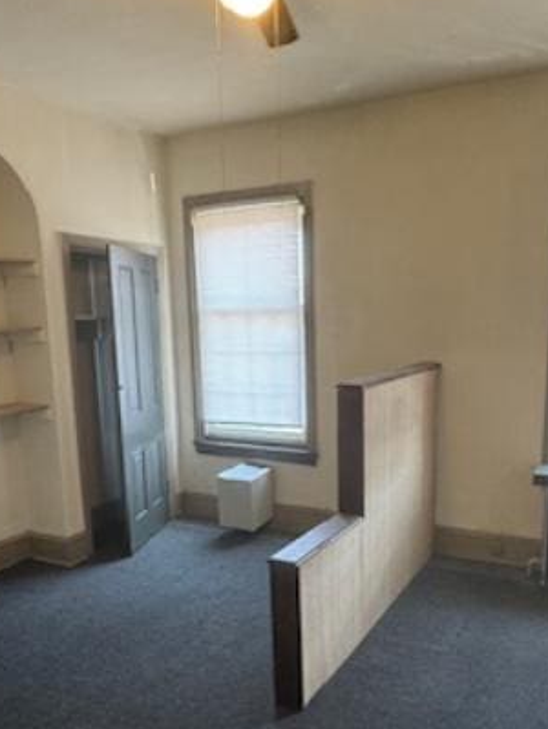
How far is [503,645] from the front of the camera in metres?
2.76

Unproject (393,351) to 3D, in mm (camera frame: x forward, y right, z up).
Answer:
(4105, 811, 53)

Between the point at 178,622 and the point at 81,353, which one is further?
the point at 81,353

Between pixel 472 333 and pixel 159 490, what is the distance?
8.38 ft

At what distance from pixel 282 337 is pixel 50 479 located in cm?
184

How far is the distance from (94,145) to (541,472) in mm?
3544

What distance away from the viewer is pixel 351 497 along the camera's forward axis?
9.31ft

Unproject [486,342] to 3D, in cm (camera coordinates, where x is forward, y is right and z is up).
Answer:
(379, 133, 11)

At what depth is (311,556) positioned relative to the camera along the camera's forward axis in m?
2.37

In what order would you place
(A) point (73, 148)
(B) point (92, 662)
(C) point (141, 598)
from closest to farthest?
(B) point (92, 662)
(C) point (141, 598)
(A) point (73, 148)

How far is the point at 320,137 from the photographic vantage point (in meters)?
4.30

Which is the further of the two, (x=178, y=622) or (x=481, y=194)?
(x=481, y=194)

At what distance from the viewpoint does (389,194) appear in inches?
160

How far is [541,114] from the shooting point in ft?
11.8

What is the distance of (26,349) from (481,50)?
317 centimetres

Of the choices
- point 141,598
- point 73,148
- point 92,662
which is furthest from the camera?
point 73,148

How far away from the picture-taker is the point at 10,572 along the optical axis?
13.1 ft

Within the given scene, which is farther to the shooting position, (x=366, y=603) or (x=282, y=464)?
(x=282, y=464)

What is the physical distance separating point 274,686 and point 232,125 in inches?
146

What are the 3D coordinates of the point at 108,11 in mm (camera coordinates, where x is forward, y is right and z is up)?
(3032, -702, 1511)

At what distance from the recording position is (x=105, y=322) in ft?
14.4

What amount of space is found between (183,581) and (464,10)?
3.32m

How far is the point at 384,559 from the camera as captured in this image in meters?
3.14
